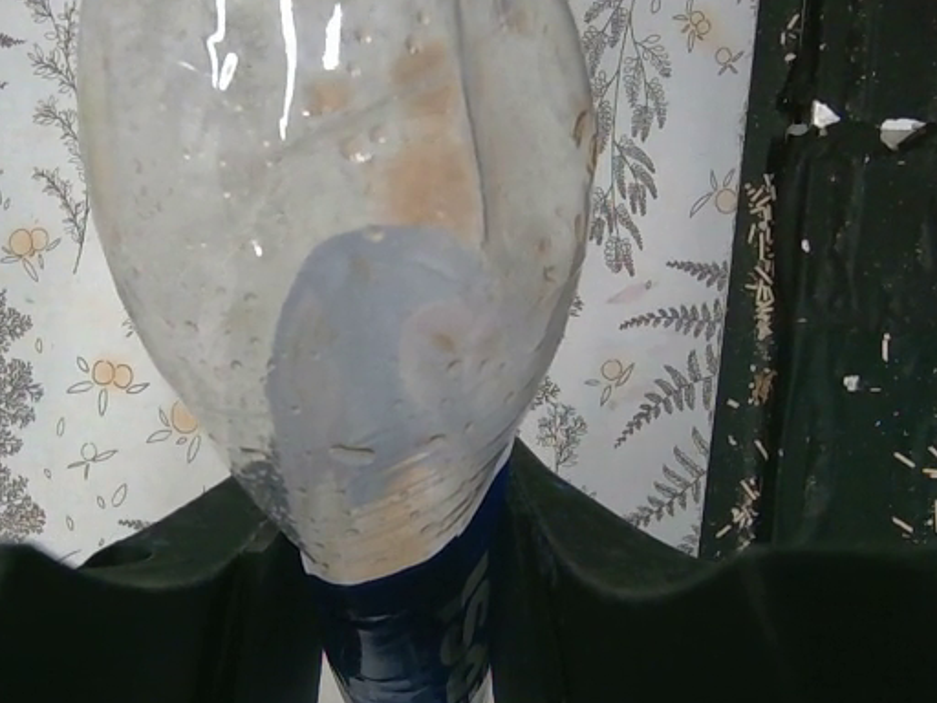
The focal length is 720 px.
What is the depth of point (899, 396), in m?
0.257
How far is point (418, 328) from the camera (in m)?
0.067
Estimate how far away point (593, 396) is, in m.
0.263
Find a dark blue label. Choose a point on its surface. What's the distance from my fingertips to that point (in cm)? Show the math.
Where the fingertips would meet: at (407, 425), depth ≈ 14.9 cm
Dark blue label: at (405, 634), depth ≈ 9.1 cm
Ahead = object depth − fingertip depth = 9.1 − 14.9 = -5.8 cm
Right of the fingertips ≈ 0.0 cm
Down from the fingertips ≈ 2.0 cm
Total distance = √(ahead² + right² + down²) = √((-5.8)² + 0.0² + 2.0²) = 6.1 cm
